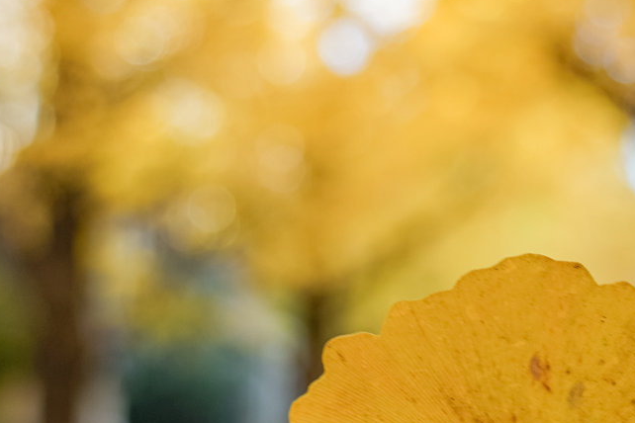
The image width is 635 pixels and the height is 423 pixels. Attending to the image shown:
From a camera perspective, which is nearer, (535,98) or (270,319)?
(535,98)

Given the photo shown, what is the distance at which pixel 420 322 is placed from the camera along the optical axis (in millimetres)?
803

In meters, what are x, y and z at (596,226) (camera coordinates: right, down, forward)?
(5.61, 0.31, 21.34)

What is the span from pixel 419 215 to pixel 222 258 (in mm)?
4255

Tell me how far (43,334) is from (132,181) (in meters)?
2.11

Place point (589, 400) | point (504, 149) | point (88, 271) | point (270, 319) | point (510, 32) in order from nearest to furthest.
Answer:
point (589, 400), point (510, 32), point (88, 271), point (504, 149), point (270, 319)

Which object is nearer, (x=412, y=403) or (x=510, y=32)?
(x=412, y=403)

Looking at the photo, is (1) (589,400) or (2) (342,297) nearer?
(1) (589,400)

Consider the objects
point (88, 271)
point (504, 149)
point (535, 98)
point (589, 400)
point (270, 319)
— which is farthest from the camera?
point (270, 319)

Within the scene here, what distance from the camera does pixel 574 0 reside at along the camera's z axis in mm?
9229

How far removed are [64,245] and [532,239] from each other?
40.6 ft

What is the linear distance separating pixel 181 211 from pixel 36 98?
23.5ft

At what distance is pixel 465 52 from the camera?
10.1 metres

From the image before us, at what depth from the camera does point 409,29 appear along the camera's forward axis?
10391 mm

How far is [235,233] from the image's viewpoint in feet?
60.1

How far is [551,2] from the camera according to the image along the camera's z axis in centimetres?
922

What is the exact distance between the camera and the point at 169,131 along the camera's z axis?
1242 centimetres

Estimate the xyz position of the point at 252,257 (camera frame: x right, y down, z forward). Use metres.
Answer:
(-1.09, 0.80, 19.34)

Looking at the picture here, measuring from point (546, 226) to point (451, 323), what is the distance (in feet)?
73.3

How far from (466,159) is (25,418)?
35.2 ft

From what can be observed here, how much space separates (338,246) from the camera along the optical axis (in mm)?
18716

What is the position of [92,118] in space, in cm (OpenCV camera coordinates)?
(-197, -83, 1015)

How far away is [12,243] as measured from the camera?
15.3m
